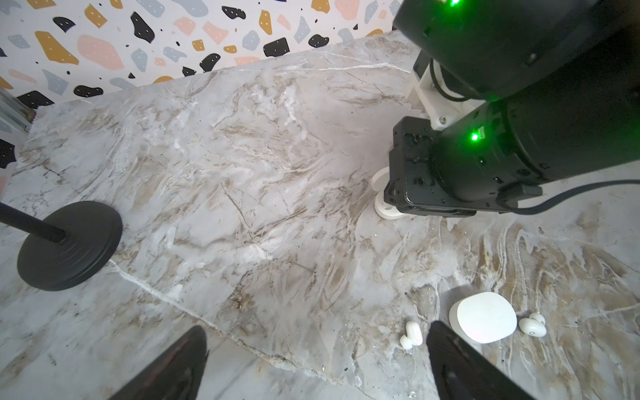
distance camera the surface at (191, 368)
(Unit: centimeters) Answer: The camera is 8.2 centimeters from the surface at (191, 368).
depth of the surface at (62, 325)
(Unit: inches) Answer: Maybe 10.1 inches.
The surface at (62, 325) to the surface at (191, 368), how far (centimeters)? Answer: They're about 31.0 centimeters apart.
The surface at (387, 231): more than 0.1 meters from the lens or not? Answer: yes
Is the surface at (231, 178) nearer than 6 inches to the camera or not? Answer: no
